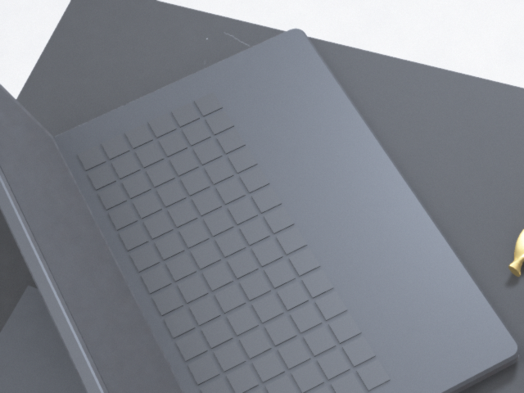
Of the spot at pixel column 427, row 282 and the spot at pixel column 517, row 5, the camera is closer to the spot at pixel column 427, row 282.
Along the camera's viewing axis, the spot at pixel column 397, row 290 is 0.856 meters out.
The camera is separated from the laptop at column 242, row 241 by 0.885 meters.
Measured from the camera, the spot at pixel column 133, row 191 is 0.912 meters away.
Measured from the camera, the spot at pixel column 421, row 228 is 0.879 meters away.
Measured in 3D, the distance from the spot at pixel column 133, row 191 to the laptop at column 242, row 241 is 0.090 meters.
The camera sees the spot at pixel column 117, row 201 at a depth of 0.909 meters.
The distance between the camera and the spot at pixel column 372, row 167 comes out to 0.908 meters.
